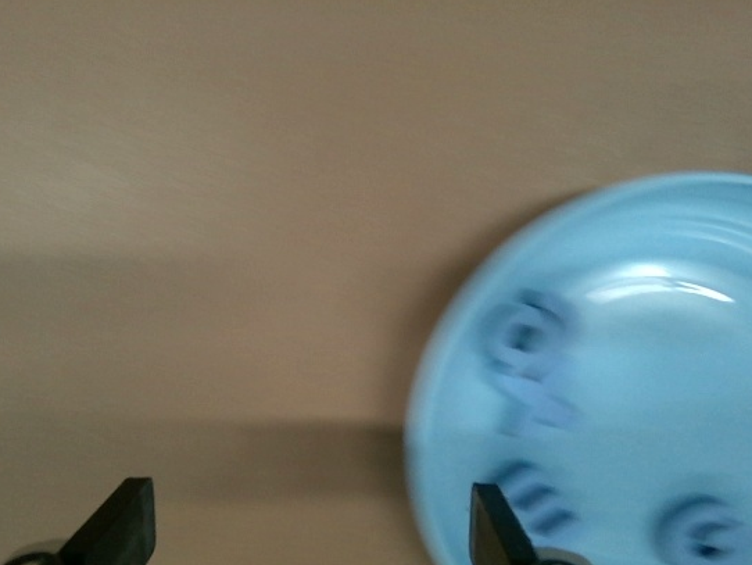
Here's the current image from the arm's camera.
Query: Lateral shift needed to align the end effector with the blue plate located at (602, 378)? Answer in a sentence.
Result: The left-right offset of the blue plate located at (602, 378) with respect to the end effector is 11.3 cm right.
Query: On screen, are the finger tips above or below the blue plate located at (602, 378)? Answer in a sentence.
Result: The finger tips appear below the blue plate located at (602, 378) in the picture.
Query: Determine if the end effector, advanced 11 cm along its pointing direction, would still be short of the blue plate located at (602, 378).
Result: No.
